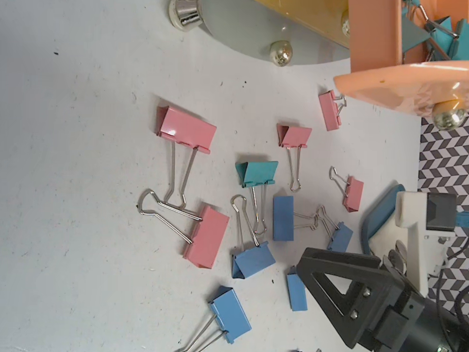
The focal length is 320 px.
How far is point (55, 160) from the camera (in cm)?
22.9
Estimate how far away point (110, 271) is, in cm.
25.6
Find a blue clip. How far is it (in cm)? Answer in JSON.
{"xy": [293, 299], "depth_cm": 42.6}
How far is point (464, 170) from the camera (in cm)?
83.1
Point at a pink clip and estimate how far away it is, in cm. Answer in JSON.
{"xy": [183, 127], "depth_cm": 29.4}
